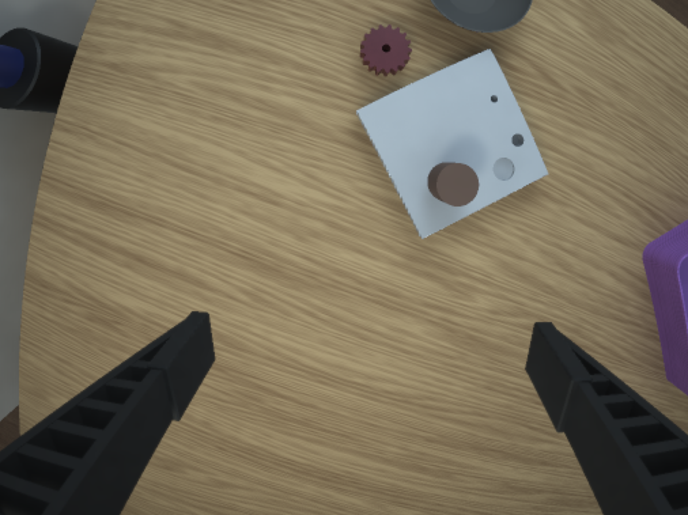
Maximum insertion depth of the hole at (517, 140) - 0.013 m
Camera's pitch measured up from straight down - 13 degrees
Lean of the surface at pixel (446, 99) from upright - 90 degrees
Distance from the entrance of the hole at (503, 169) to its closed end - 0.004 m
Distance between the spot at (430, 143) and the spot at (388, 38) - 0.101 m
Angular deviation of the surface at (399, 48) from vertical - 90 degrees
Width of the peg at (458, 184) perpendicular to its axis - 0.035 m
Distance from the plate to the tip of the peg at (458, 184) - 0.042 m
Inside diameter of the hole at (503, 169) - 0.021 m
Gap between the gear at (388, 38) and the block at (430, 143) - 0.016 m
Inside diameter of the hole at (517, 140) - 0.012 m
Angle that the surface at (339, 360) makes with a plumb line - 90 degrees
